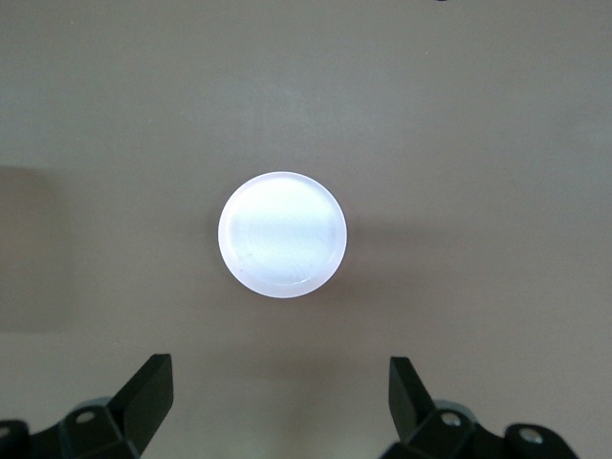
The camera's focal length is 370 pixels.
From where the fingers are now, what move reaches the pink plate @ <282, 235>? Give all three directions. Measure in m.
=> left by 0.024 metres, then up by 0.008 metres, then forward by 0.386 metres
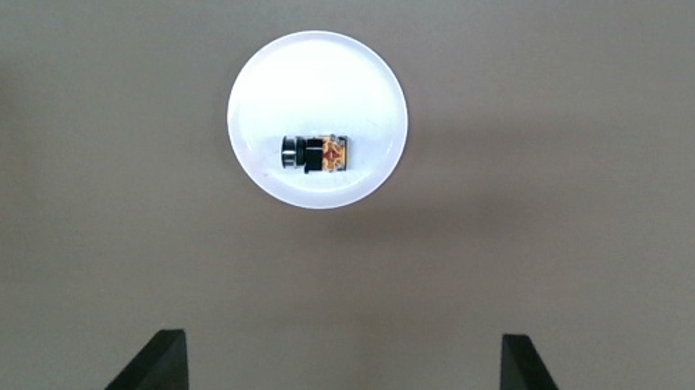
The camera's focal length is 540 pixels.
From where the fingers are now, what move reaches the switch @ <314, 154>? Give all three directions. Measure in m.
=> left by 0.056 metres, then up by 0.014 metres, then forward by 0.385 metres
